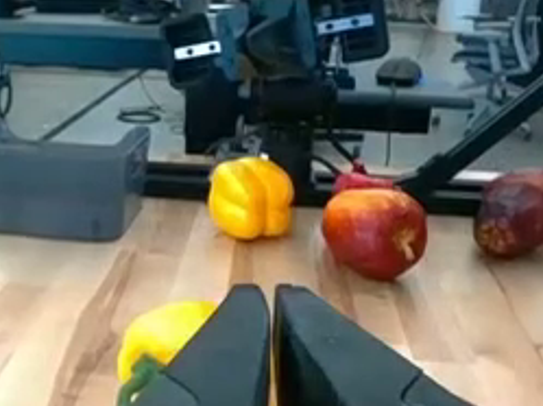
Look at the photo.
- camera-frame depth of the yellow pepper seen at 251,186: 64.6 cm.
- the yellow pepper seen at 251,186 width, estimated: 7.7 cm.
